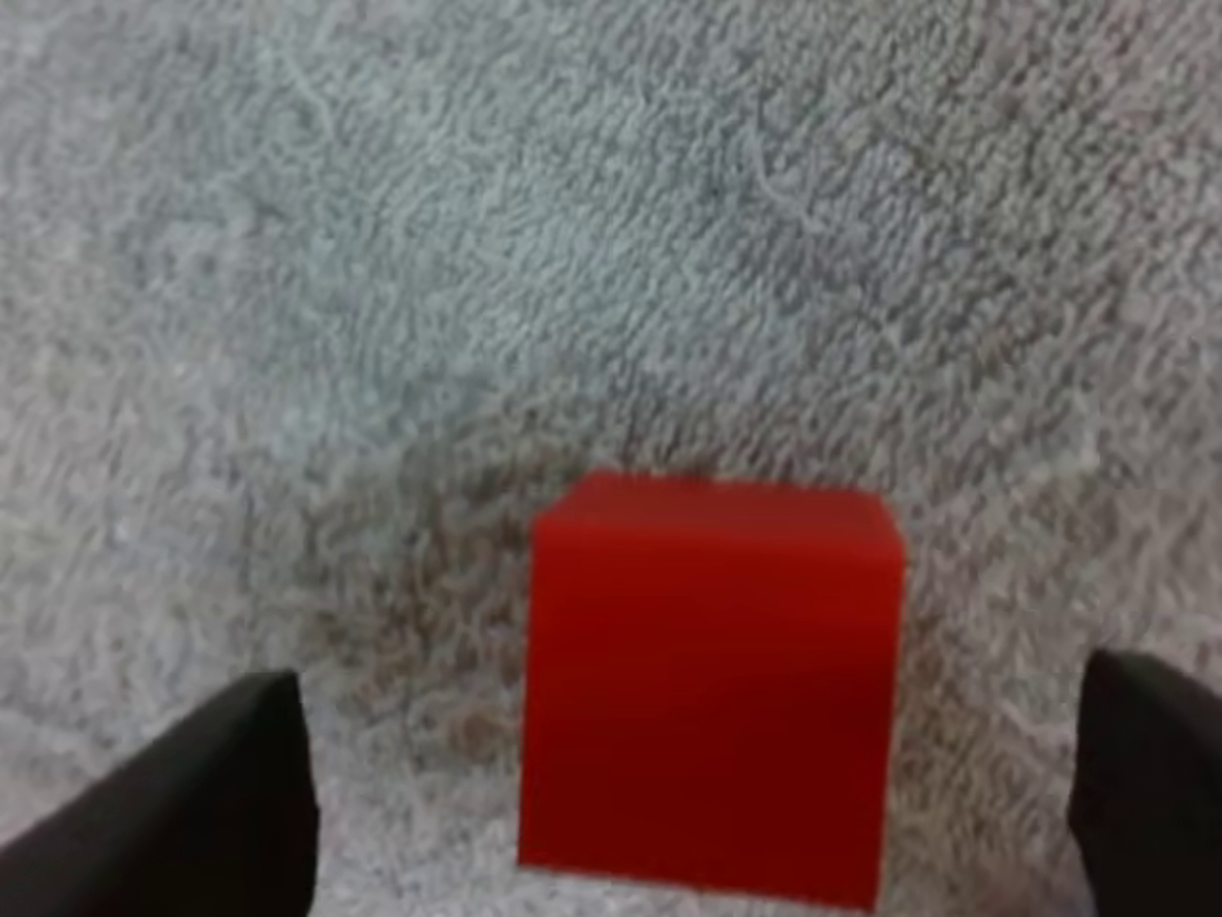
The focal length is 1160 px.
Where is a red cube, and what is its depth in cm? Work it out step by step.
Position in the image: (711, 684)
Edge pixels: (525, 671), (892, 703)
Apparent span = √((892 - 525)² + (703 - 671)²) = 368 px
Actual span ≈ 3.8 cm
Distance = focal length · actual span / apparent span = 1160 · 3.8 / 368 = 12.0 cm
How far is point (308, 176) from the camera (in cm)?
14.8
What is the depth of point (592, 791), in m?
0.124
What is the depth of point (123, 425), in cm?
15.7
